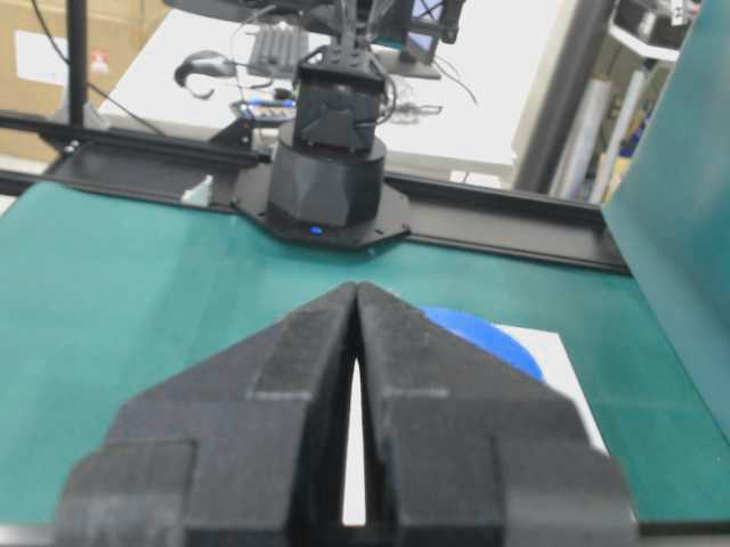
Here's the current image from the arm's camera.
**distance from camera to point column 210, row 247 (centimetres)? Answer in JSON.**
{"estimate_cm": 65.4}

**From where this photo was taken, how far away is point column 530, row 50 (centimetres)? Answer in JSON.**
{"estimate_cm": 244.3}

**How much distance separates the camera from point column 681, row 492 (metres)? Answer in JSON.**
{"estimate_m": 0.485}

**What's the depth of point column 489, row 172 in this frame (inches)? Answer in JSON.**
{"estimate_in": 41.1}

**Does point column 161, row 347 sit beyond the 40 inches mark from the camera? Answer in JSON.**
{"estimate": false}

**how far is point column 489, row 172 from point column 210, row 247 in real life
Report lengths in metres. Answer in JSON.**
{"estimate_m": 0.517}

